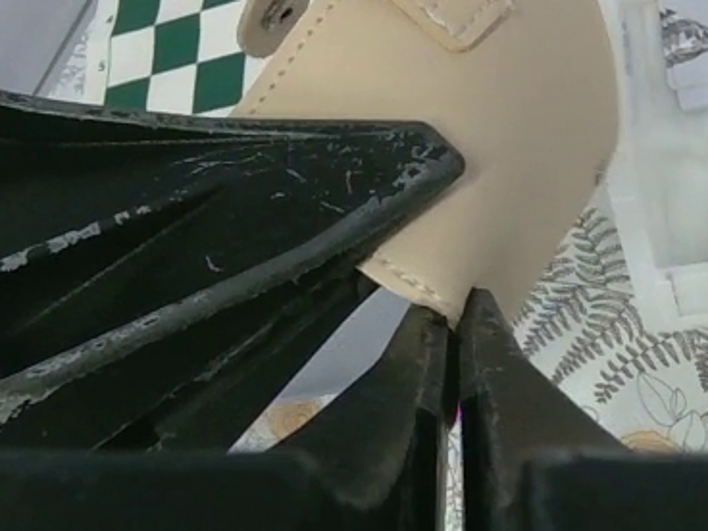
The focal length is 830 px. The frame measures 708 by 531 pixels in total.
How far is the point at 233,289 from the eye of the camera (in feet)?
0.389

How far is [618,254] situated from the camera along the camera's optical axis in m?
0.368

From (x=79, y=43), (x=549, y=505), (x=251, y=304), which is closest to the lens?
(x=549, y=505)

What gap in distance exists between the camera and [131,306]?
0.127m

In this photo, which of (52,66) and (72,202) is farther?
(52,66)

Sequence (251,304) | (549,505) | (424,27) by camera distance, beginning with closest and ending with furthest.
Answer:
(549,505) → (251,304) → (424,27)

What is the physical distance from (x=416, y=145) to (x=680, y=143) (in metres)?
0.272

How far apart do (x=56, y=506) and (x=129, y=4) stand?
59.0 cm

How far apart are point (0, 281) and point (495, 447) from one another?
77mm

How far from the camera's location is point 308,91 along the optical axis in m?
0.145

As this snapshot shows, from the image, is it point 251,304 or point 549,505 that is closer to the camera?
point 549,505

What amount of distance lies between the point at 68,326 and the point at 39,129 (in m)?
0.037

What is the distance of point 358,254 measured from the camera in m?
0.129

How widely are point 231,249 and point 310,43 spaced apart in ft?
0.136

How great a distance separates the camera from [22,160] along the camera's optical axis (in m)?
0.145

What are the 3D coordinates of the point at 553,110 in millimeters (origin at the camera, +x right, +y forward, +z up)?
(38, 154, 29)

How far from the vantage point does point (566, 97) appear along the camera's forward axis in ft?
0.508

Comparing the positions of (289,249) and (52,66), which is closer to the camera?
(289,249)

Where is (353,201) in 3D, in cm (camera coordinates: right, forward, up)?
(0.0, 12.8, 1.0)

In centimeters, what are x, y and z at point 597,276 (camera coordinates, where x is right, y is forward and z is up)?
(11.1, 37.0, -0.5)

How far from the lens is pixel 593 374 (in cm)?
36.0

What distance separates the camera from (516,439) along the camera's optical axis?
8.1 cm

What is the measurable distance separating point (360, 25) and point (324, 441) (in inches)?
3.31
